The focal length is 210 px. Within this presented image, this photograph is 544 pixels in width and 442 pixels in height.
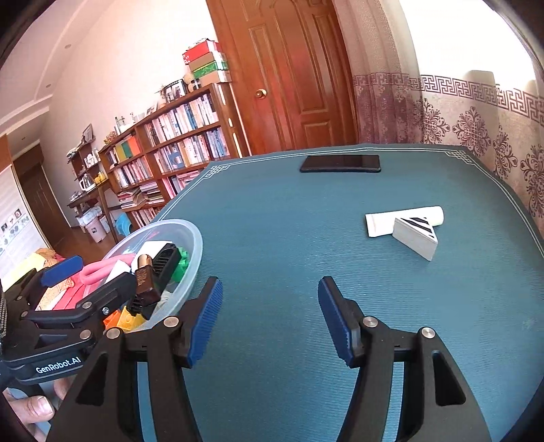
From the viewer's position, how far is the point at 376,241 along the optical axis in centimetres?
21.8

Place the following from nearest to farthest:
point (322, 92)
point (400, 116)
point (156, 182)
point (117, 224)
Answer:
1. point (400, 116)
2. point (322, 92)
3. point (156, 182)
4. point (117, 224)

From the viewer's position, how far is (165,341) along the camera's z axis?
62mm

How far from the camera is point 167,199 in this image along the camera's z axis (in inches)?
66.71

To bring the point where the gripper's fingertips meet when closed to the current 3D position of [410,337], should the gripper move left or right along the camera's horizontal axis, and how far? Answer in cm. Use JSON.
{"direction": "right", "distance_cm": 5.8}

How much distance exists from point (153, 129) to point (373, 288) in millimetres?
1788

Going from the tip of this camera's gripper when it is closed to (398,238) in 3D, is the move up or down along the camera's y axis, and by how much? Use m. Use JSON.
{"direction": "up", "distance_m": 0.023}

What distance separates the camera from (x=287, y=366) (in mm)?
142

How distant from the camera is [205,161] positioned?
142.7 cm

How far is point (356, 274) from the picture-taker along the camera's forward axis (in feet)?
0.636

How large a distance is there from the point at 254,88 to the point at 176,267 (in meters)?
1.320

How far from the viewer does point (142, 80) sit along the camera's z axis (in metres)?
1.237

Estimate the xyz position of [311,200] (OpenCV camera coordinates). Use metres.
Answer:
(0.068, -0.042, 0.323)

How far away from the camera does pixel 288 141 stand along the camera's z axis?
4.315 feet

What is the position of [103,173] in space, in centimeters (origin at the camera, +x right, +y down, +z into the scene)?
(-207.9, -66.8, 195.6)

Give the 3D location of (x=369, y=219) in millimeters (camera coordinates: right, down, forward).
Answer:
(126, -9, 239)

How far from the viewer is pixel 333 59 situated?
35.75 inches

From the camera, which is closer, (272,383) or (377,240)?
(272,383)

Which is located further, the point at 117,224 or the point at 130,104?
the point at 117,224

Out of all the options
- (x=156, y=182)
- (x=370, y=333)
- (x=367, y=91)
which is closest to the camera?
(x=370, y=333)

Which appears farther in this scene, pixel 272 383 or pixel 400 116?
pixel 400 116

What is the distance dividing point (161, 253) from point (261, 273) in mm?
121

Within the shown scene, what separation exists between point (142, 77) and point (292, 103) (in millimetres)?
1348

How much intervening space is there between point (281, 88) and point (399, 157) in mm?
1044

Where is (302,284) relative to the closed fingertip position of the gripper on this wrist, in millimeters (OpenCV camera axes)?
(33, 22, 75)

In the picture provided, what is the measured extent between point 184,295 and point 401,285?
8.47 inches

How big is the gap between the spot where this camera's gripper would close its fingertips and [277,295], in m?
0.080
